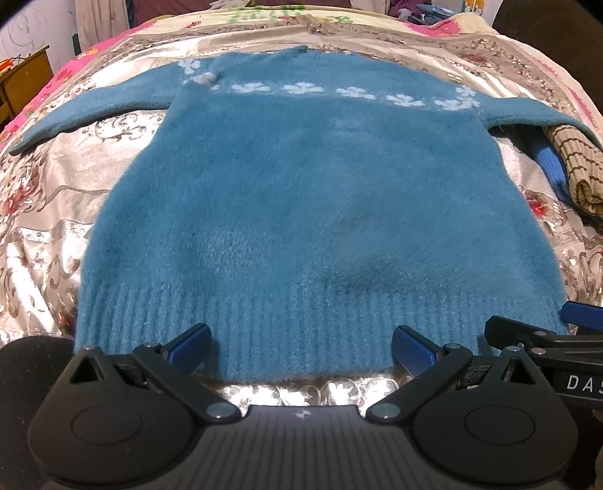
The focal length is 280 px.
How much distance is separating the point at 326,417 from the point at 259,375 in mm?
90

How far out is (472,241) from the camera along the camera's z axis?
0.648 feet

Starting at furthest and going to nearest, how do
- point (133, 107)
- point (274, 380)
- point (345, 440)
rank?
point (133, 107) → point (274, 380) → point (345, 440)

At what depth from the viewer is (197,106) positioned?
0.894 ft

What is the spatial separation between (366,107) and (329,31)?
54.5cm

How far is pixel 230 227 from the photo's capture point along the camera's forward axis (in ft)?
0.622

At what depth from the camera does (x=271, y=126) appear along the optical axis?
26.0 centimetres

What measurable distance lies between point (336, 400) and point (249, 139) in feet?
0.756

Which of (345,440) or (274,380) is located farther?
(274,380)

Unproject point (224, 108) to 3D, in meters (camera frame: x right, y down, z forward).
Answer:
(-0.088, -0.173, 0.276)

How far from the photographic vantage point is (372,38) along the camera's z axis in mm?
583

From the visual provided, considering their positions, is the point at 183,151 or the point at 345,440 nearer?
the point at 345,440

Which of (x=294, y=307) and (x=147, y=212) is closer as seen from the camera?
(x=294, y=307)

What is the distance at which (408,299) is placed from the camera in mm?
164

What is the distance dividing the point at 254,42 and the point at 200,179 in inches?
19.81

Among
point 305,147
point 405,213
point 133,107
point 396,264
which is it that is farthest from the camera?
point 133,107

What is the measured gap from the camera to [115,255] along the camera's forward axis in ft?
0.527

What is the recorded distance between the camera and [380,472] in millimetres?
40

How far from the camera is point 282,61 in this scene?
14.62 inches

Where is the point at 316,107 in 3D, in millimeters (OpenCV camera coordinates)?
(16, -177, 290)

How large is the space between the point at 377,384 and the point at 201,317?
10.9cm

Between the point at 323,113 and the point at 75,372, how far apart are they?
313mm

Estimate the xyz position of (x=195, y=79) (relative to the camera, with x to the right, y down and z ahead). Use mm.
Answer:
(-143, -242, 297)
